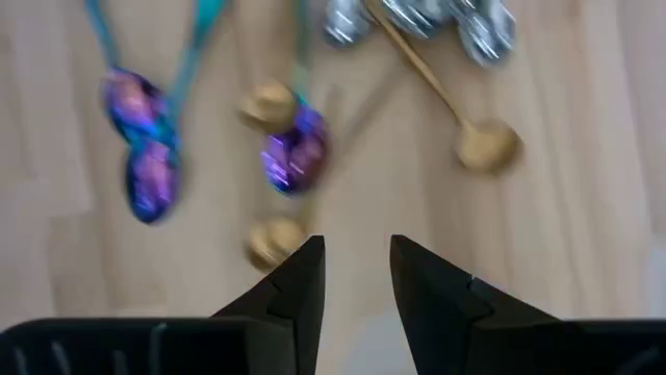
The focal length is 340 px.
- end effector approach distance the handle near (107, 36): 18.9cm
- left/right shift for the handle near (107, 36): Left by 18.4cm
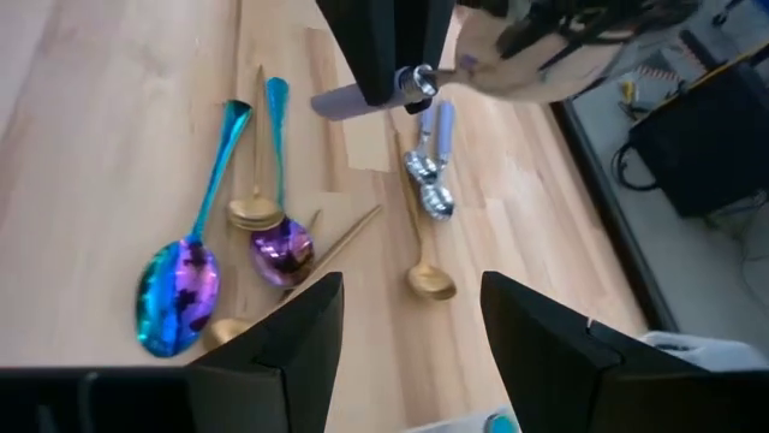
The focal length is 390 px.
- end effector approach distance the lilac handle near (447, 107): 34.2cm
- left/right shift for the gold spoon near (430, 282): Right by 2.6cm
